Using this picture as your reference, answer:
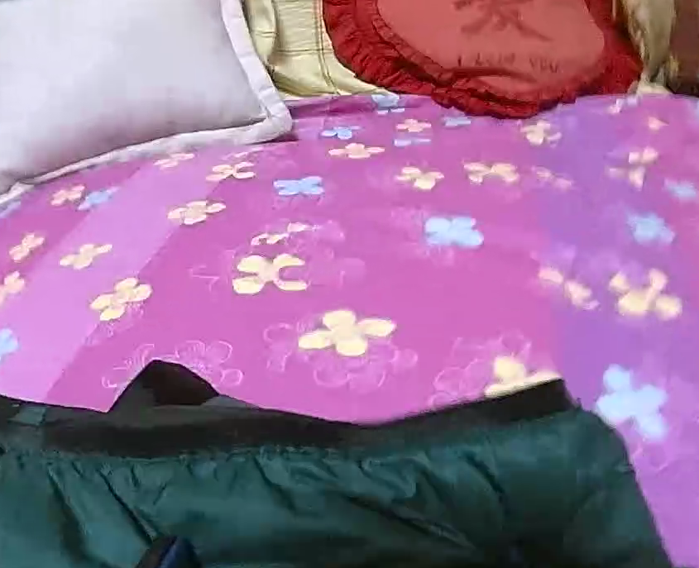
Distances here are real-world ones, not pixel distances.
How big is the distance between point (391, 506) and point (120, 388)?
15.8 cm

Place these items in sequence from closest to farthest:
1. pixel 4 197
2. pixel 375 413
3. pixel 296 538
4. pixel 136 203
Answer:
pixel 296 538 → pixel 375 413 → pixel 136 203 → pixel 4 197

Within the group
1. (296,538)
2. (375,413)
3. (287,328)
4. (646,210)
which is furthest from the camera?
(646,210)

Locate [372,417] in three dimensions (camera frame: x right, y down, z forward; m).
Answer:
(0.010, 0.055, 0.204)

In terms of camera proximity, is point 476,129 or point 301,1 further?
point 301,1

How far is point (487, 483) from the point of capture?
0.14 metres

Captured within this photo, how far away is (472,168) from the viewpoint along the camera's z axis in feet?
1.31

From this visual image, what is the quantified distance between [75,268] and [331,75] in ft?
1.63

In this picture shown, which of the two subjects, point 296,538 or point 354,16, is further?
point 354,16

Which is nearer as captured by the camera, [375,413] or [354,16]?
[375,413]

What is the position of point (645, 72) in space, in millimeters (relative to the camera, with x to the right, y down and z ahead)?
(431, -348, 623)

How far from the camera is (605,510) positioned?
0.444ft

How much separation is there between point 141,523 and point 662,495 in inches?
7.65

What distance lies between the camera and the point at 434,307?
0.849 feet

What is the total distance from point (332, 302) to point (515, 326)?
96 millimetres

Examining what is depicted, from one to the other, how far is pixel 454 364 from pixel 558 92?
1.783ft

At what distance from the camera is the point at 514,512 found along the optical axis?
0.14 metres

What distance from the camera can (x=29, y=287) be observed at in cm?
32.6

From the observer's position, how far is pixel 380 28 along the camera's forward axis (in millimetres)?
657

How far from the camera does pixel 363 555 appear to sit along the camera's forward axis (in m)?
0.13

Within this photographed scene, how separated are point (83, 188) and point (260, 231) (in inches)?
10.01

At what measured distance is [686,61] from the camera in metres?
0.57

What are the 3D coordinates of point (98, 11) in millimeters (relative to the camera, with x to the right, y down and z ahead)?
(-302, -366, 518)
